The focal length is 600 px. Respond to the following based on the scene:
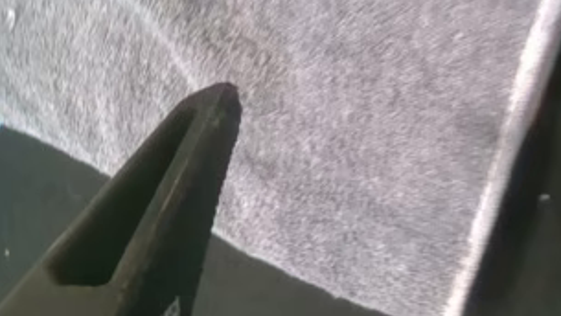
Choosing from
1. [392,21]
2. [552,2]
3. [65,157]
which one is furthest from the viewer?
[65,157]

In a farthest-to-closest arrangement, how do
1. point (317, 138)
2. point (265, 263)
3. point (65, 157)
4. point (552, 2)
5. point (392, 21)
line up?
point (65, 157) > point (265, 263) > point (317, 138) > point (392, 21) > point (552, 2)

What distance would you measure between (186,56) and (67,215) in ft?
0.47

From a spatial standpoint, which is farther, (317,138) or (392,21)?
(317,138)

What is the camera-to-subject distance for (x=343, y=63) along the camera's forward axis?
8.17 inches

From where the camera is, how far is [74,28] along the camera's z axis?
27.1cm

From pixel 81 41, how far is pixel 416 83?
0.498 ft

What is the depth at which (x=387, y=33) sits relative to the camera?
0.19m

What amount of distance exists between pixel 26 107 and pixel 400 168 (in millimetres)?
188

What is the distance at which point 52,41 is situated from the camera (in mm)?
280

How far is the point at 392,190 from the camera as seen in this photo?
214 mm

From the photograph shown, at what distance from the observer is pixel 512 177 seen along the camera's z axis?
0.19 metres

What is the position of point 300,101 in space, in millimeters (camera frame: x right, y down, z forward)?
(8, -21, 222)

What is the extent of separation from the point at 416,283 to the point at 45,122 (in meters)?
0.19

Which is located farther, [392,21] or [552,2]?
[392,21]

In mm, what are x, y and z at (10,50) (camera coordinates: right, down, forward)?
(-121, -49, 295)

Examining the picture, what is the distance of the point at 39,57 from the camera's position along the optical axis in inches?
11.33

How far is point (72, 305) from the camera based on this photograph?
8.3 cm

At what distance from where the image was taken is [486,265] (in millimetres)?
212

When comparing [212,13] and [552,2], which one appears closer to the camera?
[552,2]

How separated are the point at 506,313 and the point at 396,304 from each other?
1.67 inches

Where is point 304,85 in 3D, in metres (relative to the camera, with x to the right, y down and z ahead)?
(0.009, -0.026, 0.219)

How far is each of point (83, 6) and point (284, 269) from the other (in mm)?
138
